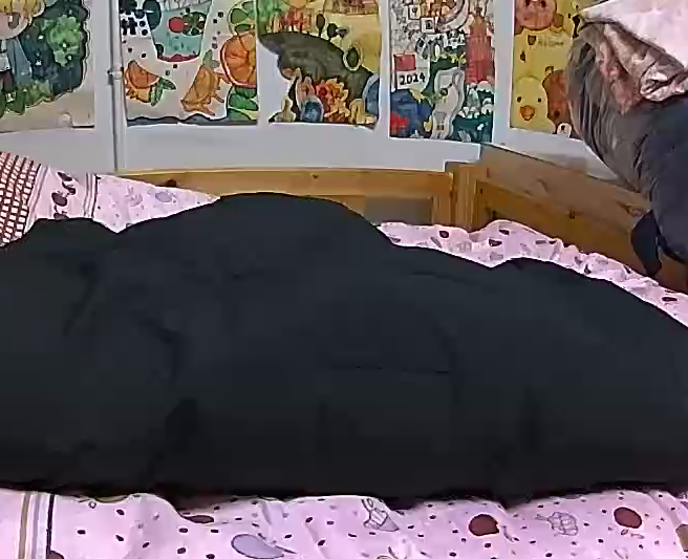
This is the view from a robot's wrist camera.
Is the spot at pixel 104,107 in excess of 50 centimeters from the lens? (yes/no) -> yes
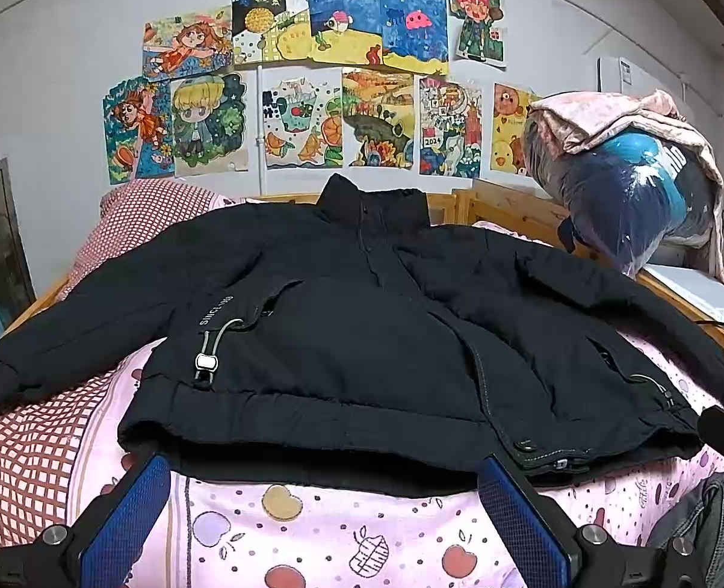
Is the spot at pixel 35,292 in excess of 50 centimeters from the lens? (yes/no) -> yes
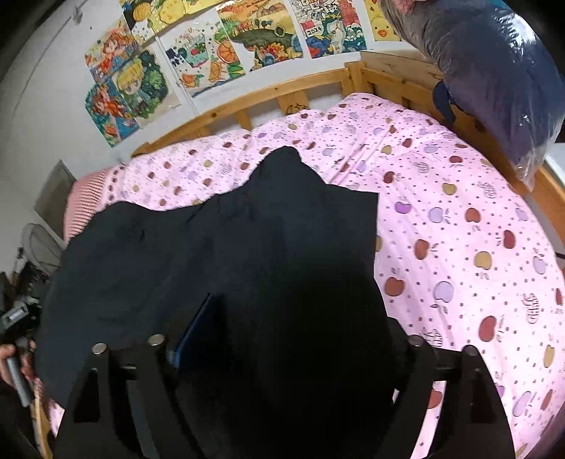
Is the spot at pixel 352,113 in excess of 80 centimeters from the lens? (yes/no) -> no
